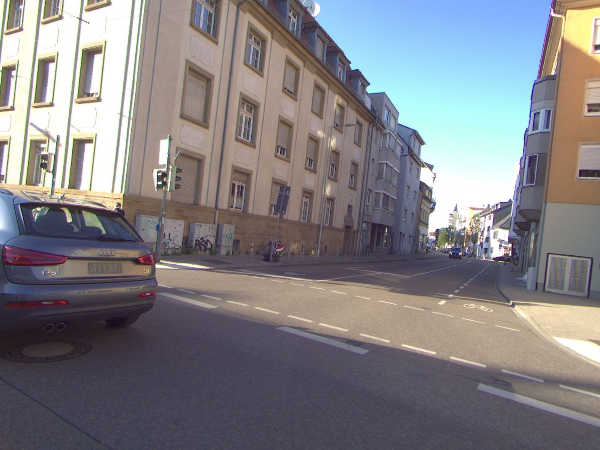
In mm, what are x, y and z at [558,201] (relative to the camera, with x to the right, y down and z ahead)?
(11998, -1034, 16904)

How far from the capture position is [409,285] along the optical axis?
47.9ft

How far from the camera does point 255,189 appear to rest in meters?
19.4

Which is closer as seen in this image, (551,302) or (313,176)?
(551,302)

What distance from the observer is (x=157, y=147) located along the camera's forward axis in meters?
14.1

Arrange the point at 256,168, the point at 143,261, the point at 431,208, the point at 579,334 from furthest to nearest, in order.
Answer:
1. the point at 431,208
2. the point at 256,168
3. the point at 579,334
4. the point at 143,261

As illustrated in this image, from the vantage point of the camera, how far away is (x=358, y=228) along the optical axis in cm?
3159

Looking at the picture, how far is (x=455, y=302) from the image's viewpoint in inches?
452

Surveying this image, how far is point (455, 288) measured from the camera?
51.8ft

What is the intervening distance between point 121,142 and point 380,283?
10.6 m

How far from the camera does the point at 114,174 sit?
13487mm

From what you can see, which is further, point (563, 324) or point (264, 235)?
point (264, 235)

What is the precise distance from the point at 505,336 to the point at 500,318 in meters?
2.37

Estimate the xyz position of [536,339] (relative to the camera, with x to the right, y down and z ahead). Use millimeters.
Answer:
(4950, 2300, 7547)

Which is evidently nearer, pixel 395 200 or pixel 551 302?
pixel 551 302

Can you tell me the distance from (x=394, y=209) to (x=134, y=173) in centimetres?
3453

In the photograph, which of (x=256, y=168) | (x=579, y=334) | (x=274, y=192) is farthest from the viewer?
(x=274, y=192)

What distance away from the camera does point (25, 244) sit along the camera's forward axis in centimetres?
325

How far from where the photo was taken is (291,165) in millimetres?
22187

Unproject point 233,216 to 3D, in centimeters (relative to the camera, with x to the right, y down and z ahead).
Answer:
(-319, -39, 1792)

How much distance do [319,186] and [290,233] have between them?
445 centimetres

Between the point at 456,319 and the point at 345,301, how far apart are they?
266 centimetres

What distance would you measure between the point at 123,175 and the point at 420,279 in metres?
13.6
